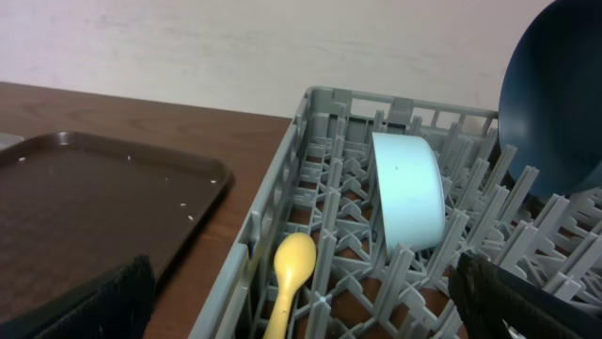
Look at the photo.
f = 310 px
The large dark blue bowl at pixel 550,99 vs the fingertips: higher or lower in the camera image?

higher

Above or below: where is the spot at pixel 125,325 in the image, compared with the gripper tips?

below

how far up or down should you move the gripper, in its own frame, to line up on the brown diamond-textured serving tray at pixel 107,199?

10.9 cm down

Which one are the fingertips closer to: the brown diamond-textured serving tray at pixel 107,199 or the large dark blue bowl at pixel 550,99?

the brown diamond-textured serving tray

